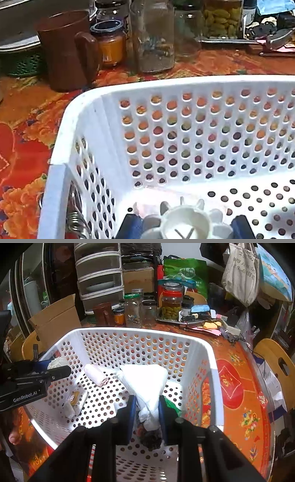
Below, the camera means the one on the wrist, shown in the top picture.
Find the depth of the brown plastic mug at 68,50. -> The camera is 365 mm from the brown plastic mug at 68,50.
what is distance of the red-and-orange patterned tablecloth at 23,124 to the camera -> I'd say 356 mm.
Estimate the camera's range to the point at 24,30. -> Roughly 417 mm from the viewpoint.
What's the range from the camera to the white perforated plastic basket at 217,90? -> Close to 187 mm.
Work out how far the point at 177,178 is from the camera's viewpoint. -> Roughly 240 mm from the viewpoint.
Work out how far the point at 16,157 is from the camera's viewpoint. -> It's about 308 mm away.
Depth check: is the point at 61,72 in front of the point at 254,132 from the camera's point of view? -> no
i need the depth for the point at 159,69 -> Depth: 418 mm.
